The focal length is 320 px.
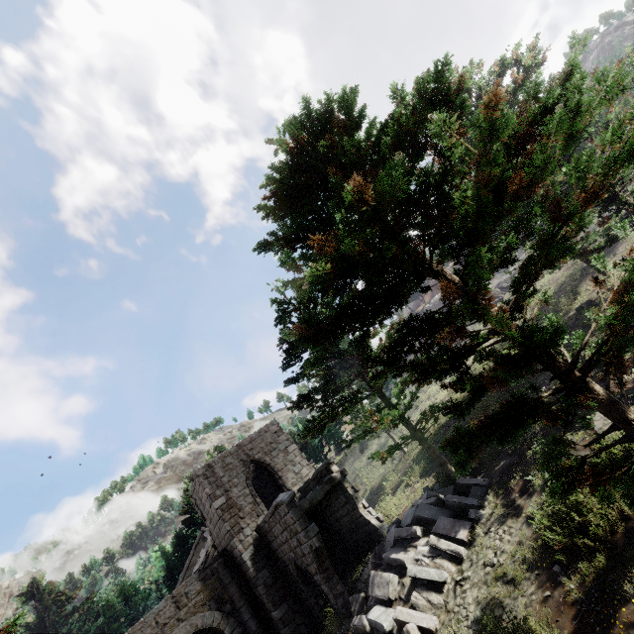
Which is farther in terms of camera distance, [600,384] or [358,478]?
[358,478]

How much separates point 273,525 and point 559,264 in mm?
20231

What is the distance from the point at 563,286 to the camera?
2267 centimetres

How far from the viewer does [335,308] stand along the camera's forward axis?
5043mm

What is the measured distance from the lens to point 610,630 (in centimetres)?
448

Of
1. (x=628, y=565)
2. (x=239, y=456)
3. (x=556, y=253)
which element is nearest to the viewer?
(x=556, y=253)

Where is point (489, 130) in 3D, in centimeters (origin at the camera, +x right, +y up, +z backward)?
(173, 187, -317)

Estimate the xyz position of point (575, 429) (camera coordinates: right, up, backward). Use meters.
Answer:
(7.00, -3.05, -8.60)

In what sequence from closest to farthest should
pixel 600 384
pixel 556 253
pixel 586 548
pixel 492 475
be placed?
1. pixel 556 253
2. pixel 586 548
3. pixel 600 384
4. pixel 492 475

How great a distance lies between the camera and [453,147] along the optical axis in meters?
3.43

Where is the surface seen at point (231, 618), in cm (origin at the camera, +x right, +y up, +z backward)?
(-442, -1555, -1634)

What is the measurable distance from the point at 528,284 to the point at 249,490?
18.9 m

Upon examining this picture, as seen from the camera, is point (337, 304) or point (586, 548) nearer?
point (337, 304)

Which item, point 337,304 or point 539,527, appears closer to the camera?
point 337,304

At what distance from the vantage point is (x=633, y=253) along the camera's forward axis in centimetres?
452

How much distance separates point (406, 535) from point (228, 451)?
40.7ft

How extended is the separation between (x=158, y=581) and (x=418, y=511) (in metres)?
66.0

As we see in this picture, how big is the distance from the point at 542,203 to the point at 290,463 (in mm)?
19328

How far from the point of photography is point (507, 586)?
673cm

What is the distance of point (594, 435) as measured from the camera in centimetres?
764

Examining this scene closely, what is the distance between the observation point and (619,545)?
5.36 metres

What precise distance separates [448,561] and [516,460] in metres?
3.74

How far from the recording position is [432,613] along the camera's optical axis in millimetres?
8008
